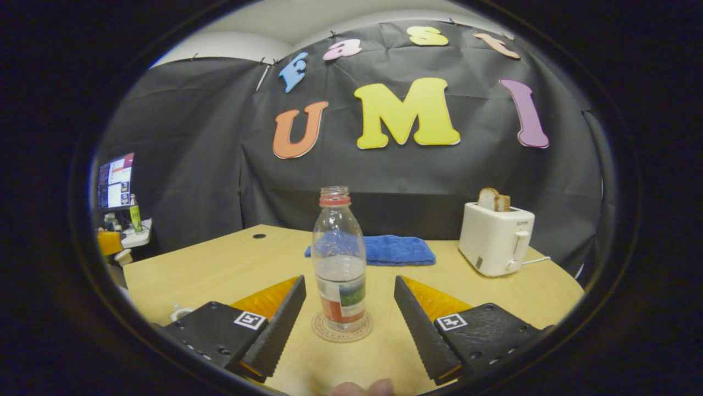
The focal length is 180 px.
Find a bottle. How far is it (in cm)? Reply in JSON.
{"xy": [338, 249], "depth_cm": 16.6}
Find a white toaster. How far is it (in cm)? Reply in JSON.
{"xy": [496, 231], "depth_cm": 28.0}
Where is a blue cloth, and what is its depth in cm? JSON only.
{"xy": [391, 251], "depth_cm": 43.7}
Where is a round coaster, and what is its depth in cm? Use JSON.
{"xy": [347, 339], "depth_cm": 18.3}
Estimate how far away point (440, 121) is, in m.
0.47
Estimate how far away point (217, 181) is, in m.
0.74
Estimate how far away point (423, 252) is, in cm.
42.1
